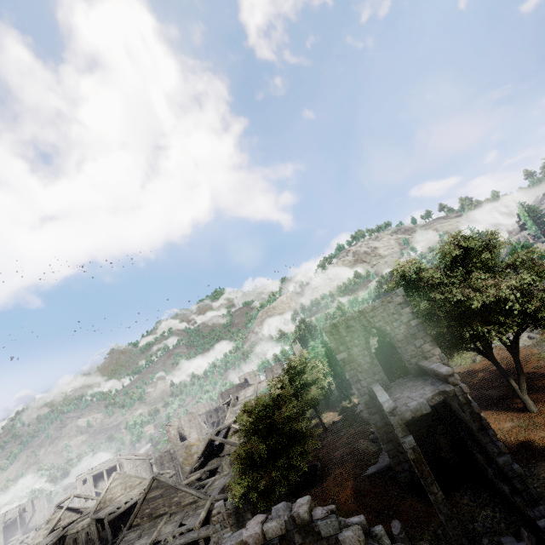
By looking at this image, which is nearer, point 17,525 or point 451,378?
point 451,378

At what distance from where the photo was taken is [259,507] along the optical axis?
1630cm

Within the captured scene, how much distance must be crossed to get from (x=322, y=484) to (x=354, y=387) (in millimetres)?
7566

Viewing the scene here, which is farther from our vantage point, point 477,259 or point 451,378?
point 477,259

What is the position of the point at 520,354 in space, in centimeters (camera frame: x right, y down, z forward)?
(2118, 701, 2325)

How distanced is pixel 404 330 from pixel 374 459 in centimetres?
1006

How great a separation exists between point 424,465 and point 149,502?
23201 millimetres

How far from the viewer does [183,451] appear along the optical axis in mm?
51719

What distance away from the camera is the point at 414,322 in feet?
59.0

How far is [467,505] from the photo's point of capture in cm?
1334

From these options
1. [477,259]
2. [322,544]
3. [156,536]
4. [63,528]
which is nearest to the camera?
[322,544]

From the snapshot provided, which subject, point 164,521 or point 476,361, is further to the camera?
point 476,361

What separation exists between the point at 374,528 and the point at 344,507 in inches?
450

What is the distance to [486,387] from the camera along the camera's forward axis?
70.5 feet

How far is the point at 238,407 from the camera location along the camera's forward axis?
137 ft

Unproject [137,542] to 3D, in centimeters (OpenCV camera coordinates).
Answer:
(-1042, 2088, 2105)

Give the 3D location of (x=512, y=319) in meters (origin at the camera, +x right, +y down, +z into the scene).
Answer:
(14.65, 2.89, 16.66)

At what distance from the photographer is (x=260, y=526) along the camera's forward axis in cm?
800

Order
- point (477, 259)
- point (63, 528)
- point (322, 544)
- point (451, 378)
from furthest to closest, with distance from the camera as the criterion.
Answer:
point (63, 528)
point (477, 259)
point (451, 378)
point (322, 544)

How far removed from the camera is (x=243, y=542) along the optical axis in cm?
800

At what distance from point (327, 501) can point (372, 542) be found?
1257cm

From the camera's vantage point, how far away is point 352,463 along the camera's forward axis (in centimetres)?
2000

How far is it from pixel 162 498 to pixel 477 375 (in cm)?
2906
